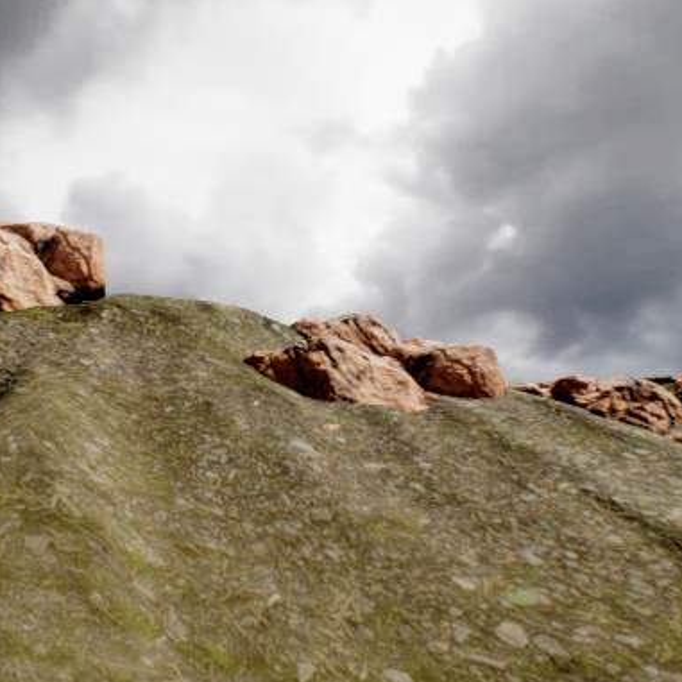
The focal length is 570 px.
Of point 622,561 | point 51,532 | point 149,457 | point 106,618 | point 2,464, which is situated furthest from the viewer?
point 149,457

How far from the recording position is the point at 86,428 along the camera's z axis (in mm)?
32840

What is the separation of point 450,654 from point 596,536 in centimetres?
1318

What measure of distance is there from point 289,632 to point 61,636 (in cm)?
874

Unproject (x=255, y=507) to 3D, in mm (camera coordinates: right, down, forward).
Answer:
(-4839, 9026, 31304)

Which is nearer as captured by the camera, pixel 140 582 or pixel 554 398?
pixel 140 582

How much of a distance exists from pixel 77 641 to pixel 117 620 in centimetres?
197

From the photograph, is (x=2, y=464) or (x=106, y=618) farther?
(x=2, y=464)

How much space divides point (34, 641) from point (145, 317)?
49.1 m

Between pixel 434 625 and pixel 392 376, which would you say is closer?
pixel 434 625

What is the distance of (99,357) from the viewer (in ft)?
165

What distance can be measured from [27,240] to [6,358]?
2367 cm

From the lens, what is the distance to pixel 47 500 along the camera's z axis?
2328 cm

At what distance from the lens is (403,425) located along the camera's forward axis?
47.8 metres

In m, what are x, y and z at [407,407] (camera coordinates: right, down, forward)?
(5.47, 5.77, 52.00)

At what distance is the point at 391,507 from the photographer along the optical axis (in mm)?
34151

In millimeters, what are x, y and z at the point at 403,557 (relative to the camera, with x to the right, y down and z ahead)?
(2823, 10487, 29100)

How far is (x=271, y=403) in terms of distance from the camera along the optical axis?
4682 cm

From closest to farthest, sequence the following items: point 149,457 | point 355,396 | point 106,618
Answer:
point 106,618, point 149,457, point 355,396

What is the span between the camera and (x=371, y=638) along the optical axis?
23.8 meters

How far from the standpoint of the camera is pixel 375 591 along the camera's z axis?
26.4 m

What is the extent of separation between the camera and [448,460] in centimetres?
4130

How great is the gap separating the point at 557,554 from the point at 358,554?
1025 centimetres
